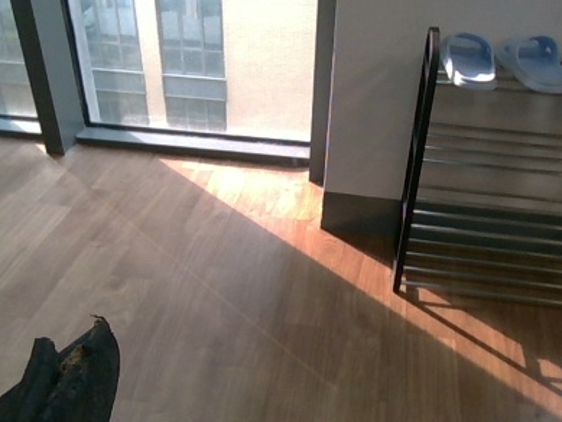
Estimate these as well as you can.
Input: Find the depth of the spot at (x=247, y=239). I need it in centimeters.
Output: 139.4 cm
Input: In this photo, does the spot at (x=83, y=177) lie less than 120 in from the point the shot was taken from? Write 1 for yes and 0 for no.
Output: 1
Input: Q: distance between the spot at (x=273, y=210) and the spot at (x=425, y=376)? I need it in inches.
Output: 25.0 in
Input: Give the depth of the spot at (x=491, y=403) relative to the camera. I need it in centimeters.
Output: 96.8 cm
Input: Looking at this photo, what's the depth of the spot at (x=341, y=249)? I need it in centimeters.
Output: 135.4 cm
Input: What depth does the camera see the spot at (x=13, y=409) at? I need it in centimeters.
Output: 7.6 cm
